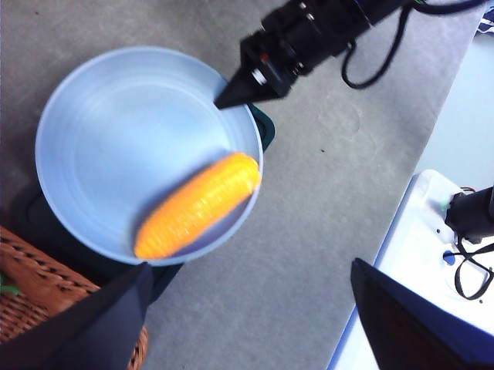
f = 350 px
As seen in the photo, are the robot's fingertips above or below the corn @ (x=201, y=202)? Below
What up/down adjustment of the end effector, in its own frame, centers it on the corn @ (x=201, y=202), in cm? Down: 6.2 cm
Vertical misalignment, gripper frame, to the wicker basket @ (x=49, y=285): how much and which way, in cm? Down: 10.7 cm
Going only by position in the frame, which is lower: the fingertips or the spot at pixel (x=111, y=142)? The fingertips
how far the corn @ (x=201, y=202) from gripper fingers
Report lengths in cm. 21.8 cm
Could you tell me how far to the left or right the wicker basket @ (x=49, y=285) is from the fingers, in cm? Left: 16.8 cm
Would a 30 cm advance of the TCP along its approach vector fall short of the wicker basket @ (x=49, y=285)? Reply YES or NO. NO
